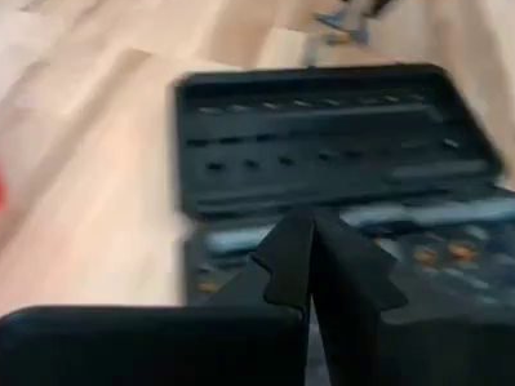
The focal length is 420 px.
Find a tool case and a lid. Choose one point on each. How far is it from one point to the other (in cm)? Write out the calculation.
Tool case: at (358, 141), depth ≈ 22.9 cm
Lid: at (324, 136), depth ≈ 23.1 cm
Difference across the image ≈ 1.8 cm
Depth difference = 23.1 - 22.9 = 0.2 cm
Straight-line distance = √(difference across the image² + depth difference²) = √(1.8² + 0.2²) = 1.8 cm
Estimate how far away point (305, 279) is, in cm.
6.7
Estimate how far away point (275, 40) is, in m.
0.298
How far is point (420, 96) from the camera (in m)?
0.257
